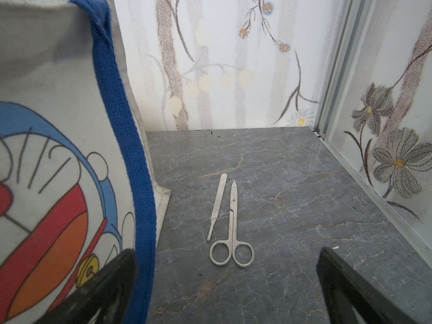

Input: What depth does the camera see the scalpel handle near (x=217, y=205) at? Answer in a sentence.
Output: Its depth is about 11.2 in.
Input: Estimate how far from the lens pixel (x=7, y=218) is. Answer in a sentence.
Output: That's 3.2 in.
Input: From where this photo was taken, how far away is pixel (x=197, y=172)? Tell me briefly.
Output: About 13.8 in.
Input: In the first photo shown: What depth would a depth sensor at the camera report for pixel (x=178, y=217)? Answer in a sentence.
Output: I'd say 10.7 in.
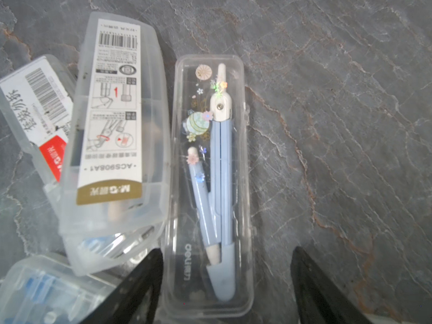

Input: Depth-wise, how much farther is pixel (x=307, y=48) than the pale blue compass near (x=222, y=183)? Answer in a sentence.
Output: I'd say 1.6 in.
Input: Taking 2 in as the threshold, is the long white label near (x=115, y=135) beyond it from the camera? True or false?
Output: True.
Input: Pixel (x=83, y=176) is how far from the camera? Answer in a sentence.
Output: Its depth is about 3.4 in.
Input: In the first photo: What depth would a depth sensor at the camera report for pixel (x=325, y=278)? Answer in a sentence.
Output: The depth is 3.5 in.
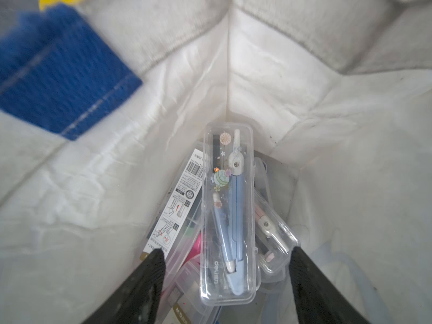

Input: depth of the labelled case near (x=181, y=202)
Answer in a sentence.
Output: That's 7.0 in.
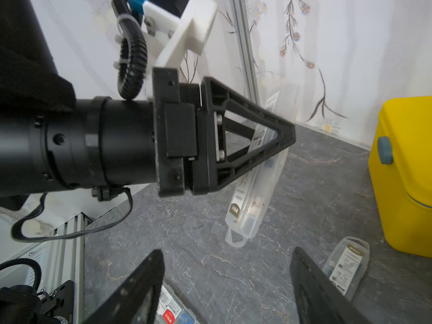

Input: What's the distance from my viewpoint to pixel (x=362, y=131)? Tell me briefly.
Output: Maybe 18.8 in.
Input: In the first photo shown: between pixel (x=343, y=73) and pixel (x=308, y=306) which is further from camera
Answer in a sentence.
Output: The more distant is pixel (x=343, y=73).
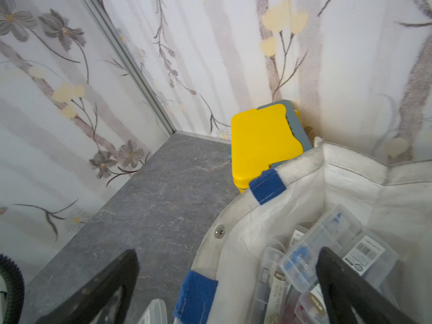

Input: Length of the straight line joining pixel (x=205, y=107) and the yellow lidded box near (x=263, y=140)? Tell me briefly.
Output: roughly 13.2 in
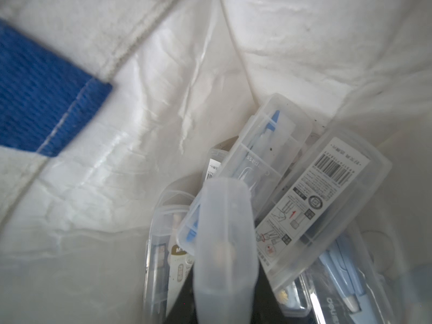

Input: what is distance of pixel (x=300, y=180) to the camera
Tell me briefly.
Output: 4.7 in or so.
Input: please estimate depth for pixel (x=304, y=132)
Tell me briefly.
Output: Roughly 4.9 in from the viewpoint.
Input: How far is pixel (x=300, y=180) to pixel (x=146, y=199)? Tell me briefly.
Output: About 4.3 in apart.
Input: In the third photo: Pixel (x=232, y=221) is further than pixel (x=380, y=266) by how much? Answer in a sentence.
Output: It's 2.7 in deeper.
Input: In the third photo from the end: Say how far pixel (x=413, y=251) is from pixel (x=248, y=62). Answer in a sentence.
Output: The distance is about 25.9 in.
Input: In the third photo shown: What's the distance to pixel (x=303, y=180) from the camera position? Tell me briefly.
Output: Looks like 9.1 in.
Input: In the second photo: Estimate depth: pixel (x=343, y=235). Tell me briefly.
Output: Estimated at 4.5 in.
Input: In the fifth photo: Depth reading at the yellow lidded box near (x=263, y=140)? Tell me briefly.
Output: Looks like 15.1 in.
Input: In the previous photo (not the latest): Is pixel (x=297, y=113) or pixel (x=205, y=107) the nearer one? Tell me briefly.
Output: Pixel (x=297, y=113), I think.
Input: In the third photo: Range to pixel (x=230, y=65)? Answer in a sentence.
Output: I'd say 4.6 in.
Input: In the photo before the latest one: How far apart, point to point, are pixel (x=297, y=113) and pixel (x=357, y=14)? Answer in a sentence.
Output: It's about 7.7 in.
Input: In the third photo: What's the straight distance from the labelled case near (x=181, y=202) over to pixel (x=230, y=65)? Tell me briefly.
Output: Close to 4.7 in.
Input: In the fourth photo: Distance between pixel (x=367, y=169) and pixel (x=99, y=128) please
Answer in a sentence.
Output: That's roughly 20.9 in.
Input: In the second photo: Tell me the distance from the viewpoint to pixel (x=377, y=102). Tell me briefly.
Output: Approximately 5.4 in.
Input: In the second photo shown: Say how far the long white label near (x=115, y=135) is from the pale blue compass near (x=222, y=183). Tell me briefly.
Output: approx 2.5 in
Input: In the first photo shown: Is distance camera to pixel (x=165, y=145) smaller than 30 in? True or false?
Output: True.
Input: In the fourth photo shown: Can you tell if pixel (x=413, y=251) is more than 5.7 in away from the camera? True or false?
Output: True.
